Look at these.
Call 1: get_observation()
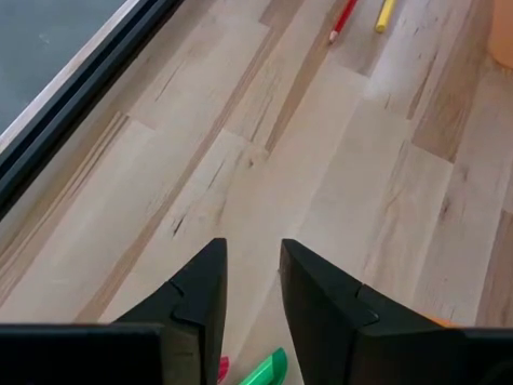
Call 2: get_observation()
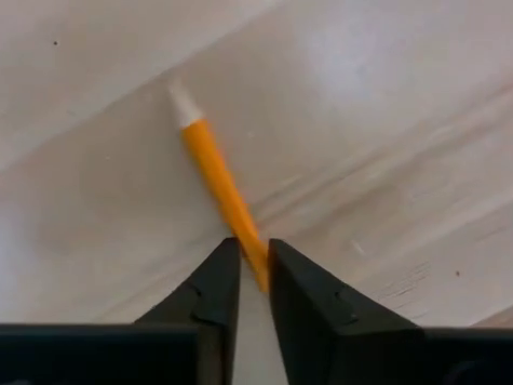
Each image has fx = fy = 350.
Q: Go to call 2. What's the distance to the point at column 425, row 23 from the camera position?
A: Estimated at 0.101m.
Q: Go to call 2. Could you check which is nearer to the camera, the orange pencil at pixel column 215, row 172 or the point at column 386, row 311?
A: The point at column 386, row 311 is closer to the camera.
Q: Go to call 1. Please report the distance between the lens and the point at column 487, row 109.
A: Its depth is about 0.325m.
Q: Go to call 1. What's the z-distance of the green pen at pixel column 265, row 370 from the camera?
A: Close to 0.211m.
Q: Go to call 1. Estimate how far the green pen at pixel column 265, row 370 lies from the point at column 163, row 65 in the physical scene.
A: It comes to 0.243m.
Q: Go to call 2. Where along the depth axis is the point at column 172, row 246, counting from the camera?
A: 0.110m.
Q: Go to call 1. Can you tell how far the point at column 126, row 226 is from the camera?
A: 0.236m from the camera.
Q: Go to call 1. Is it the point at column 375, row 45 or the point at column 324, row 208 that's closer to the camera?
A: Going with the point at column 324, row 208.
